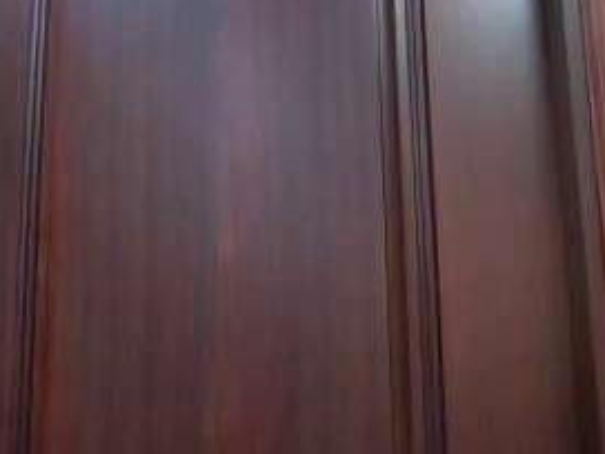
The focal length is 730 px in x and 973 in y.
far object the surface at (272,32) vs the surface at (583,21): the surface at (272,32)
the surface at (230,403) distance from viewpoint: 68.2 cm
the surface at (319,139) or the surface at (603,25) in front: the surface at (603,25)
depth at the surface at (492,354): 64.0 cm
